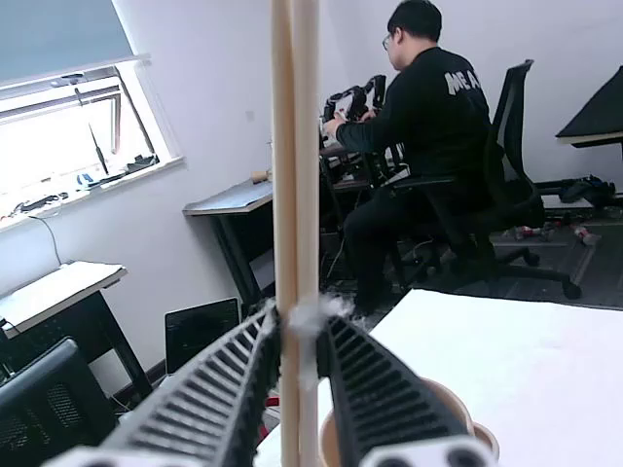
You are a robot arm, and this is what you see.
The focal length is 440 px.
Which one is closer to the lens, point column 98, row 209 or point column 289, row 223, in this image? Point column 289, row 223.
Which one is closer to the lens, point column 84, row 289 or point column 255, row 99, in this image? Point column 84, row 289.
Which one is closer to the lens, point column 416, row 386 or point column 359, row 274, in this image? Point column 416, row 386.
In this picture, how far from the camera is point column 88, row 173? About 6.7 feet.
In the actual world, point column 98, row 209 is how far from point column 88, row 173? About 0.7 feet.
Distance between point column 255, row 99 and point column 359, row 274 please About 3.9 feet.
